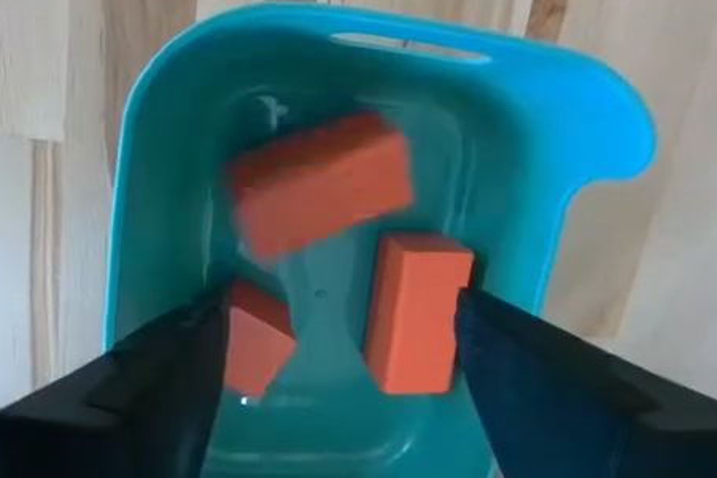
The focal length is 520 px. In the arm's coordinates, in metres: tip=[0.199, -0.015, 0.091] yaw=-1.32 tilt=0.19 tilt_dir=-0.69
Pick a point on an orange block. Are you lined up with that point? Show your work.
Orange block: at (321, 180)
Going straight down, the gripper lands at: (304, 231)
Error right in the picture ≈ 0.006 m
Error up in the picture ≈ 0.018 m
Picture right, in the arm's axes = (cos(yaw), sin(yaw)) = (cos(-1.32), sin(-1.32)) = (0.248, -0.969)
Picture up, in the arm's axes = (-sin(yaw), cos(yaw)) = (0.969, 0.248)
Move = error right × picture right + error up × picture up = 0.006 × (0.248, -0.969) + 0.018 × (0.969, 0.248) = (0.019, -0.001) m
Target = tip + move = (0.199, -0.015) + (0.019, -0.001) = (0.218, -0.016) m
Length of the move = √(0.019² + (-0.001)²) = 0.019 m
Lined up (within 0.02 m)? 0.019 < 0.02, so yes
